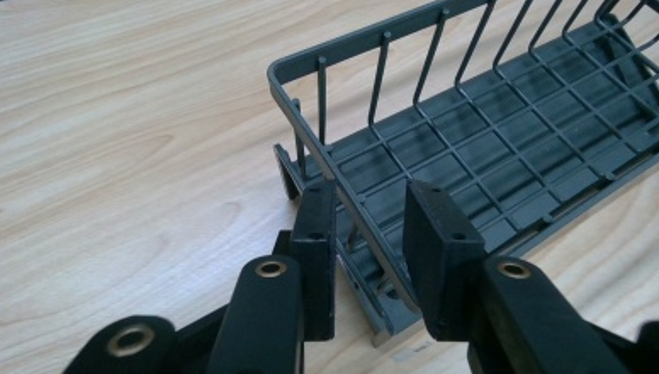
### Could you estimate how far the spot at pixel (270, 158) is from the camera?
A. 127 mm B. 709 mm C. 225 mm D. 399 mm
C

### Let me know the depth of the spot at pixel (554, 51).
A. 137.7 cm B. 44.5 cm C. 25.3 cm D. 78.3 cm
C

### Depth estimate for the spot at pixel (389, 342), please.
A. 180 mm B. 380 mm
A

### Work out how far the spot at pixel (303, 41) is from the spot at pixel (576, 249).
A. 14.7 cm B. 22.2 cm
B

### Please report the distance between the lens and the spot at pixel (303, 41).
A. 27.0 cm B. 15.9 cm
A

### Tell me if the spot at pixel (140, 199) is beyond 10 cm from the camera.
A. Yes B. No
A

